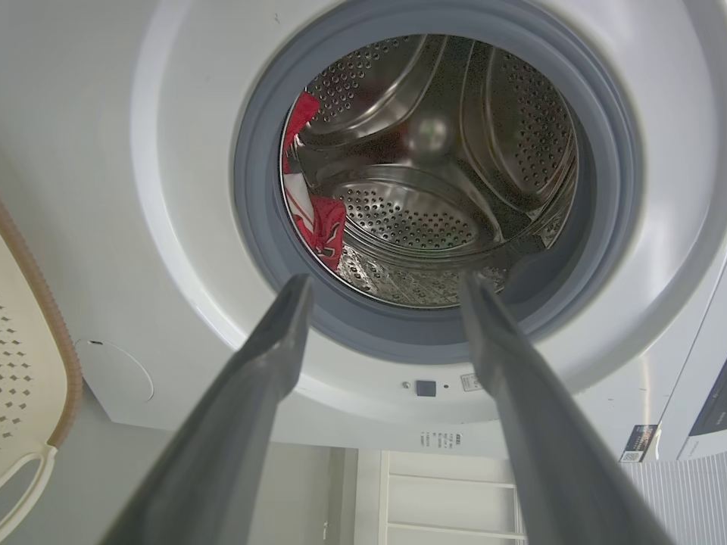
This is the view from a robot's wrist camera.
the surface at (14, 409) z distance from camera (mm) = 374
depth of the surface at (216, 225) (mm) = 378
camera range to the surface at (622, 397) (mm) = 366
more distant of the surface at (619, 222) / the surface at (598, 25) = surface at (619, 222)
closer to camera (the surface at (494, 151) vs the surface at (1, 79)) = surface at (1, 79)
